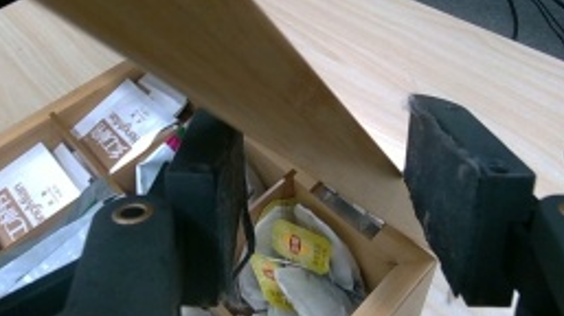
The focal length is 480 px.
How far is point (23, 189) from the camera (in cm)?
27.5
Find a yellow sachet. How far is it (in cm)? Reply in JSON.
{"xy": [299, 244], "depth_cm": 23.9}
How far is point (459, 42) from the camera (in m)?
0.421
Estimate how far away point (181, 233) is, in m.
0.069
